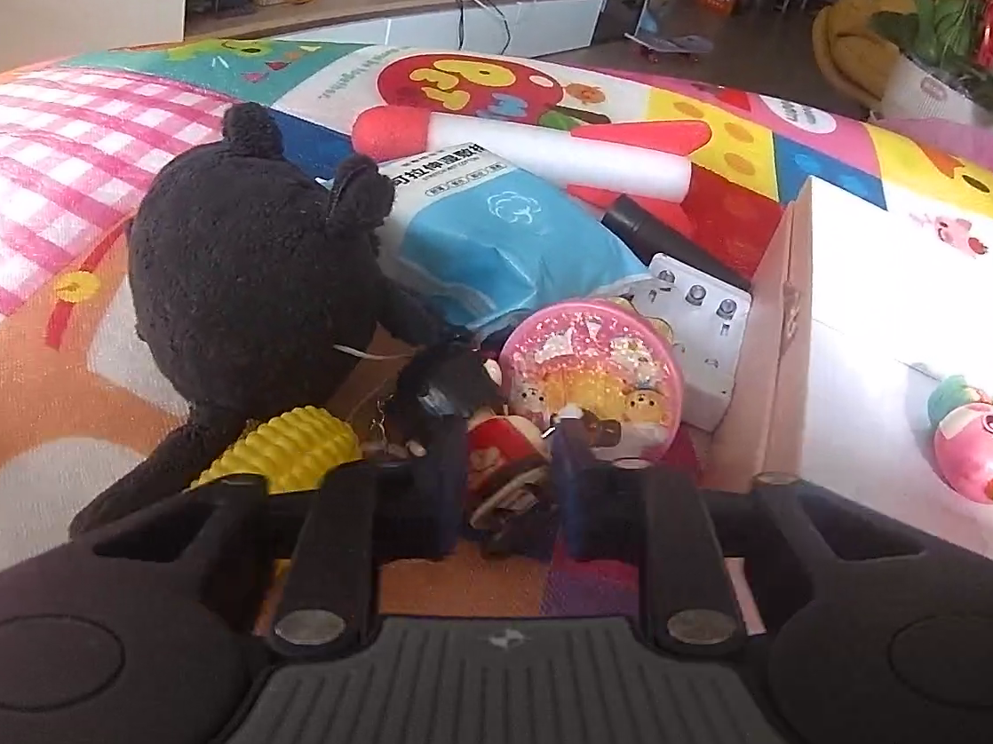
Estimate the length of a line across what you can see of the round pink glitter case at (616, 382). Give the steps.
Actual span ≈ 5.3 cm
Endpoints: (512, 333), (681, 413)
Span in pixels = √((681 − 512)² + (413 − 333)²) = 187 px
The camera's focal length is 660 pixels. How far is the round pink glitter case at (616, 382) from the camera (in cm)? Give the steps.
Depth = focal length × actual span ÷ span in pixels = 660 × 5.3 ÷ 187 = 18.7 cm
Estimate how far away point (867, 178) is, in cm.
45.2
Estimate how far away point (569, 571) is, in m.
0.17
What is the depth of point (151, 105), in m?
0.31
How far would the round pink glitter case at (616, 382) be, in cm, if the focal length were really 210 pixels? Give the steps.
Depth = focal length × actual span ÷ span in pixels = 210 × 5.3 ÷ 187 = 6.0 cm
